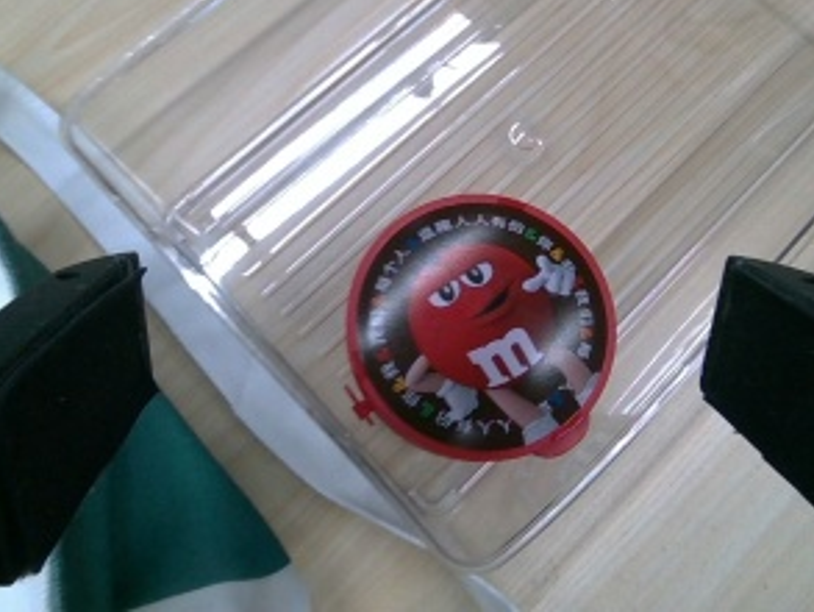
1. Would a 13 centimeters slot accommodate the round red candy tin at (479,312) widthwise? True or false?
true
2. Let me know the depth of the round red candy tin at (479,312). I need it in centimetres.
Roughly 14 centimeters.
